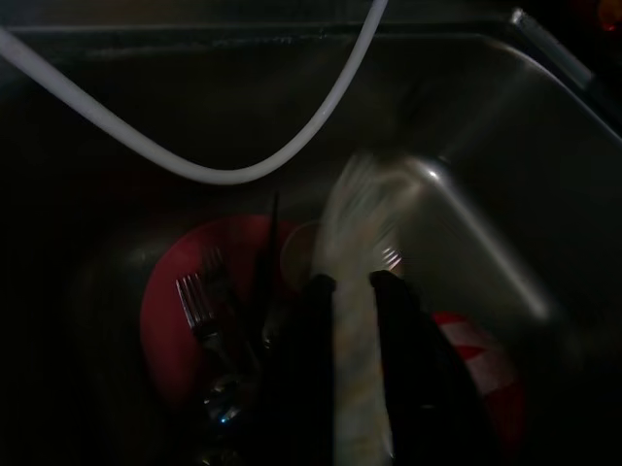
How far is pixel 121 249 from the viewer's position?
1.045 feet

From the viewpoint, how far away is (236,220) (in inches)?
14.71

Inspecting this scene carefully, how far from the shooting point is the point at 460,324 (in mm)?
353

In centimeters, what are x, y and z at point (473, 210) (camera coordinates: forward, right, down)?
(48.5, 19.7, -2.4)

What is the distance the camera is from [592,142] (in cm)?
38.2

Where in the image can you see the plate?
[361, 291]

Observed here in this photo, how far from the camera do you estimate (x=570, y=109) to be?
0.39 metres

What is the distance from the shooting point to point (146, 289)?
0.32 metres

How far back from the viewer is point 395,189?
48.4cm

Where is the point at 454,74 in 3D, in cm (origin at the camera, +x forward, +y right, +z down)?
(39.5, 14.1, -15.6)

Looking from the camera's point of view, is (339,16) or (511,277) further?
(511,277)

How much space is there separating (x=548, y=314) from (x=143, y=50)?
1.554 ft

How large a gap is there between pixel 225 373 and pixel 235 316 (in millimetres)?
46

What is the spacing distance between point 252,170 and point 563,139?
1.059 ft

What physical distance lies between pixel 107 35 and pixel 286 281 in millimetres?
225

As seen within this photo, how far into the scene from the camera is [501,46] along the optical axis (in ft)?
1.25

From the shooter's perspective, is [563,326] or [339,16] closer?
[339,16]

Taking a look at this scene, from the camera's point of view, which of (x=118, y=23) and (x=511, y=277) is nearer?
(x=118, y=23)
